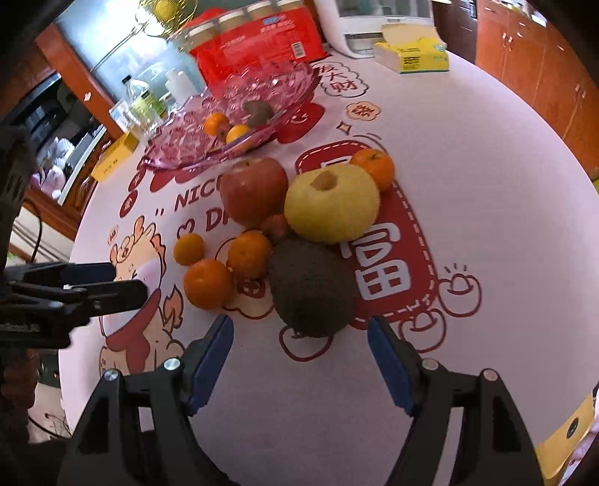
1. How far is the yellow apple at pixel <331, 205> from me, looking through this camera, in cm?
about 14.8 cm
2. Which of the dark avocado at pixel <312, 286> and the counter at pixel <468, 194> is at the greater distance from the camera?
the counter
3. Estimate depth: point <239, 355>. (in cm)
about 18.0 cm
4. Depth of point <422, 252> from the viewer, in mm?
about 175 mm
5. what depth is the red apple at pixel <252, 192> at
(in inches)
about 7.3 in
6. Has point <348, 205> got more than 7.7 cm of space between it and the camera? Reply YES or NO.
YES
